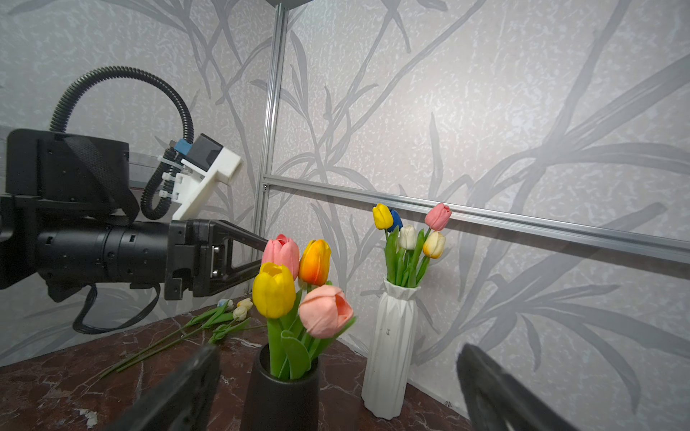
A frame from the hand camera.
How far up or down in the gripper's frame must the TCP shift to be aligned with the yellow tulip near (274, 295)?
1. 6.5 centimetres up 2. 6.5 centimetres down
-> 2
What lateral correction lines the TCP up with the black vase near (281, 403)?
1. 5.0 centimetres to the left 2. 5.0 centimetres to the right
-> 1
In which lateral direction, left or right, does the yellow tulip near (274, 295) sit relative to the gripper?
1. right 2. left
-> 2
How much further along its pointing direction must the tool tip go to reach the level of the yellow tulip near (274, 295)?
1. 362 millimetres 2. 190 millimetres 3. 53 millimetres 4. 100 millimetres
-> 4
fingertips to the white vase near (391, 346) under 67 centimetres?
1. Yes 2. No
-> 1
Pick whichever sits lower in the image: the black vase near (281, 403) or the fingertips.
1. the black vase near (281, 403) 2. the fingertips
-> 1
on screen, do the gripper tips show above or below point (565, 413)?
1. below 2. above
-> 2
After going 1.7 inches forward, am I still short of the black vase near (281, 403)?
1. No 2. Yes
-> 2
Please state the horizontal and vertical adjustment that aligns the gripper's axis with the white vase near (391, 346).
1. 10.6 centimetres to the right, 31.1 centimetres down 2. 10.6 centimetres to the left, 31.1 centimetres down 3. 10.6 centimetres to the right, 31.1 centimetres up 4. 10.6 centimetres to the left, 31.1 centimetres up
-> 1
